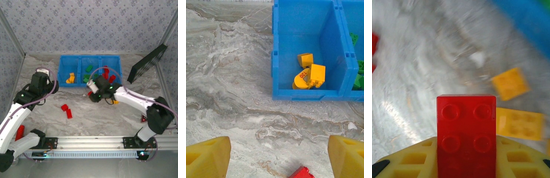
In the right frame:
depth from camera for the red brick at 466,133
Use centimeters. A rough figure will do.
7
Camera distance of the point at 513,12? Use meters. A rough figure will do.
0.16
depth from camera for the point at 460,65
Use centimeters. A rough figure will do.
20
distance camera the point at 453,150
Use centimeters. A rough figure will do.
7
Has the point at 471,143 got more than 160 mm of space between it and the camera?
Nope.
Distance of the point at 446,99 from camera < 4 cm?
Nope.
